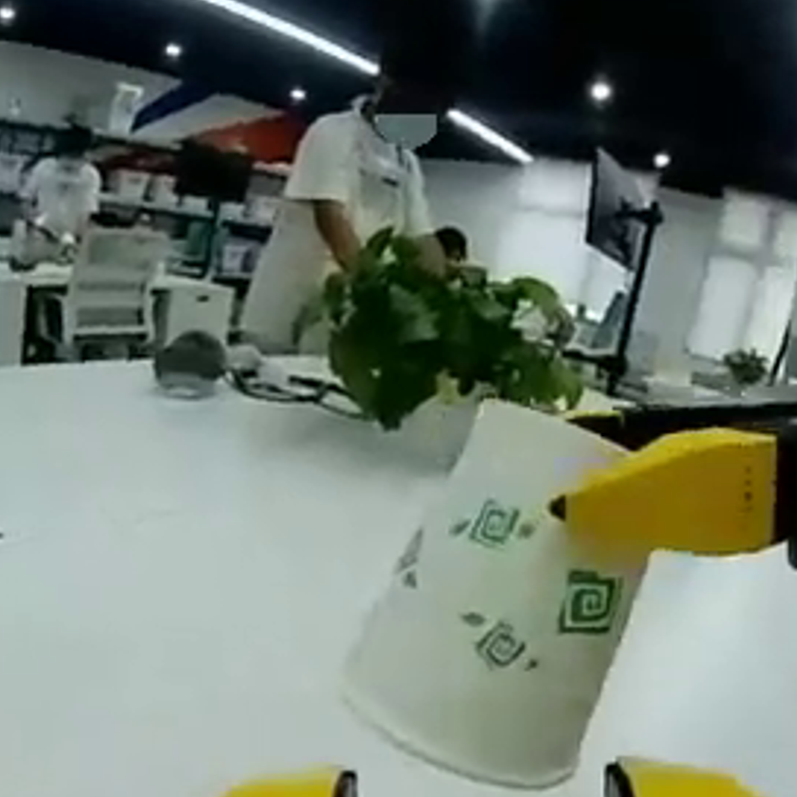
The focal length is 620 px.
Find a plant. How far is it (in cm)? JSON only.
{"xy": [417, 332], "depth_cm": 71.1}
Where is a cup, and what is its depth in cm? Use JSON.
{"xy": [490, 640], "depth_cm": 12.8}
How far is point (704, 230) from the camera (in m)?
5.295
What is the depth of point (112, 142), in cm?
404.6
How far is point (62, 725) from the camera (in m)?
0.262
